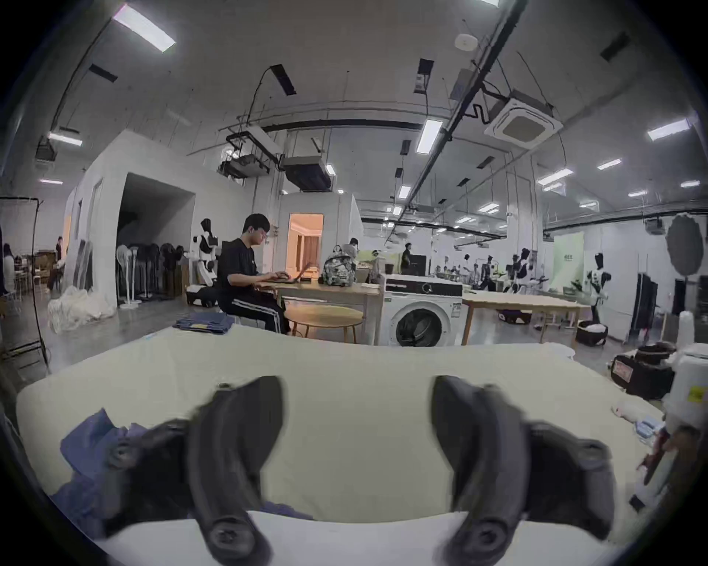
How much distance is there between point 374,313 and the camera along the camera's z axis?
1.627 m

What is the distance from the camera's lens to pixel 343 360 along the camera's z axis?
2.508 feet

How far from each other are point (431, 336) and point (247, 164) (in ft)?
18.970

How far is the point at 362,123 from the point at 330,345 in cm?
416.1

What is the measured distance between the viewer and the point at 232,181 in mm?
4891

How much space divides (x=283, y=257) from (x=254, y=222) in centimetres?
513.8

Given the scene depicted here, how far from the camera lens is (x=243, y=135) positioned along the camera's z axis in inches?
134.63

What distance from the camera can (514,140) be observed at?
7.452 ft

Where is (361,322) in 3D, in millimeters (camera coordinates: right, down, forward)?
(61, 323, 1731)

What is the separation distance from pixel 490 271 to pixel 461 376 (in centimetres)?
654.7

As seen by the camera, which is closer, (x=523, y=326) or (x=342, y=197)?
(x=523, y=326)

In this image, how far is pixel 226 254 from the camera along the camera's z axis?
1.443 meters

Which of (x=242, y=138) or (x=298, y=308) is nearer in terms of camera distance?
(x=298, y=308)

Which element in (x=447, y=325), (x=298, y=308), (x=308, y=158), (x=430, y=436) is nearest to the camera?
(x=430, y=436)

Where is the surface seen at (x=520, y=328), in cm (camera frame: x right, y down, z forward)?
(332.7, 90.7, 327.9)

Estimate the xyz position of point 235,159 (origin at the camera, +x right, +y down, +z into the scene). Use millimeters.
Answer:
(-3150, -3299, 4344)

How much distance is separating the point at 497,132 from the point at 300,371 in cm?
404.2

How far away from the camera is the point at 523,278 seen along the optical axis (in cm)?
336.3

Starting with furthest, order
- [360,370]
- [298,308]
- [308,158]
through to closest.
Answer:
[308,158] > [298,308] > [360,370]

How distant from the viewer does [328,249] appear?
6.394 metres

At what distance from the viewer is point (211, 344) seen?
692 mm

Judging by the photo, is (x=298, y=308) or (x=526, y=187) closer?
(x=298, y=308)

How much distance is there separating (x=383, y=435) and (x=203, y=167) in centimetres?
586.0
